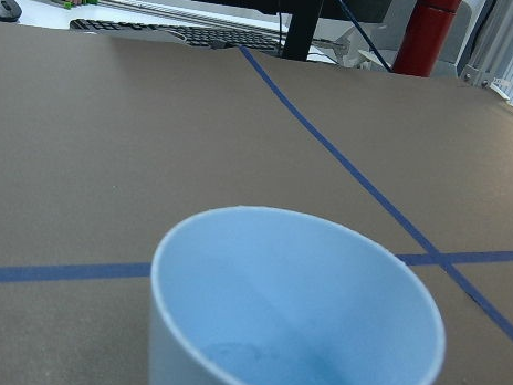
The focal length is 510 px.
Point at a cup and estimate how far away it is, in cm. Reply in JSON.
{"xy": [292, 328], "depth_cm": 18.0}
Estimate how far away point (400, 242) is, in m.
0.331
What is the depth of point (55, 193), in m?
0.296
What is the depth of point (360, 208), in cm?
36.0
